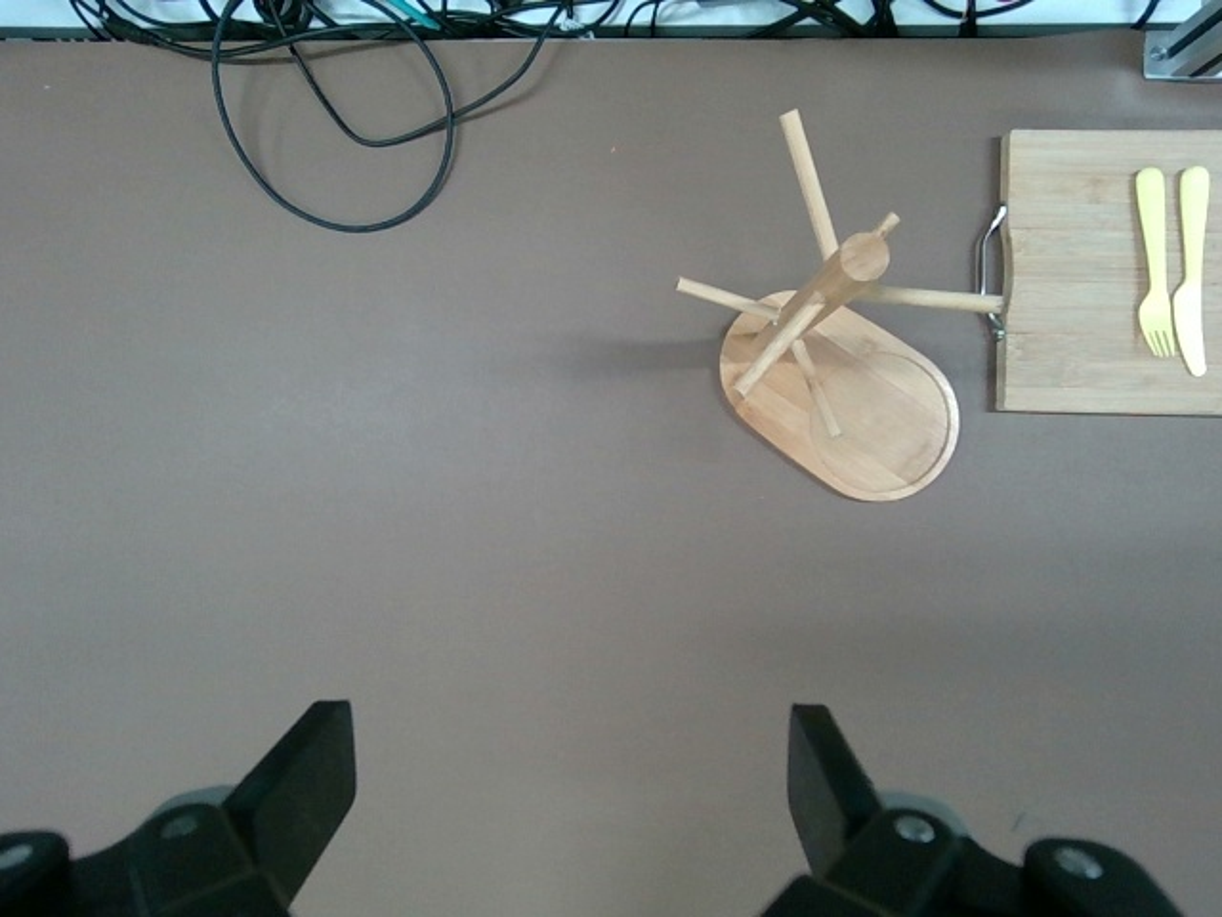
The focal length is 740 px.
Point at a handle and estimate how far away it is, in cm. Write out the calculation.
Pixel: (1152, 199)
Endpoints: (1149, 167), (1153, 287)
Span in the image = sqrt((1153 - 1149)^2 + (287 - 167)^2) = 120 px
Physical span ≈ 10.1 cm
Distance = focal length * physical span / span in the image = 740 * 10.1 / 120 = 62.3 cm
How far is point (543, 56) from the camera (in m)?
0.654
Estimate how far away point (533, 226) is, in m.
0.655
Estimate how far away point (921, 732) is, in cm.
64.5
